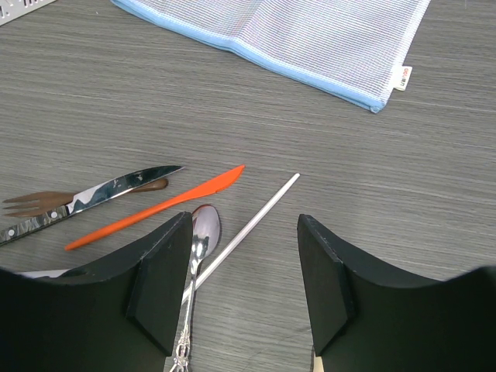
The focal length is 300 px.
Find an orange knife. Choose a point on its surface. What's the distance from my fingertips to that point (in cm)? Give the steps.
Where the fingertips would meet: pixel (243, 222), depth ≈ 14.9 cm
Orange knife: pixel (222, 181), depth ≈ 29.2 cm
Ahead = object depth - fingertip depth = 29.2 - 14.9 = 14.3 cm
Right of the fingertips ≈ -2.3 cm
Down from the fingertips ≈ -2.2 cm
Total distance = sqrt(ahead^2 + right^2 + down^2) = sqrt(14.3^2 + (-2.3)^2 + (-2.2)^2) = 14.6 cm
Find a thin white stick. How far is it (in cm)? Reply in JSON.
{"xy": [280, 194], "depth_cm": 28.6}
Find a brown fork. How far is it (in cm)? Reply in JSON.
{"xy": [43, 201], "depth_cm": 29.9}
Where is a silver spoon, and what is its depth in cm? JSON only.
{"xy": [205, 216], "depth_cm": 28.7}
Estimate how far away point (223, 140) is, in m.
0.30
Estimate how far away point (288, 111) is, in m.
0.30
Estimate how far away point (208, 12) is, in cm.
32.9
